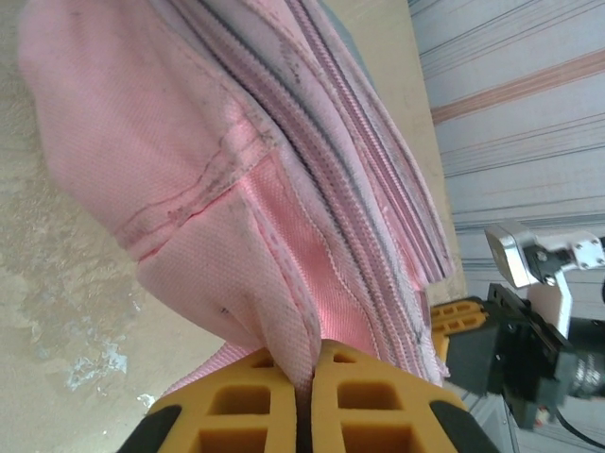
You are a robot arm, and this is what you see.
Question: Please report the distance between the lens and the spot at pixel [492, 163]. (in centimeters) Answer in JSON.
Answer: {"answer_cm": 64.9}

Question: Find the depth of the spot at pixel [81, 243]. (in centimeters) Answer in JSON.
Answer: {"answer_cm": 28.6}

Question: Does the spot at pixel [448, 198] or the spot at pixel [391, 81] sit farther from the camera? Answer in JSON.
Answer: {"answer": "spot at pixel [448, 198]"}

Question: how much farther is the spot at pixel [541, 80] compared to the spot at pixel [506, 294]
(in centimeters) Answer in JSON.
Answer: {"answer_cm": 26.7}

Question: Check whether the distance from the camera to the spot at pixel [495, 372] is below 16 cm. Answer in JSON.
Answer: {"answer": false}

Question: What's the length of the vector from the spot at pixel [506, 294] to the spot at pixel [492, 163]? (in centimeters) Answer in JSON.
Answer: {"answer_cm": 42.2}

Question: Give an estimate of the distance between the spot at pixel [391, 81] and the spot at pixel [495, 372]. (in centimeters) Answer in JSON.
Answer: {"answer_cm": 44.8}

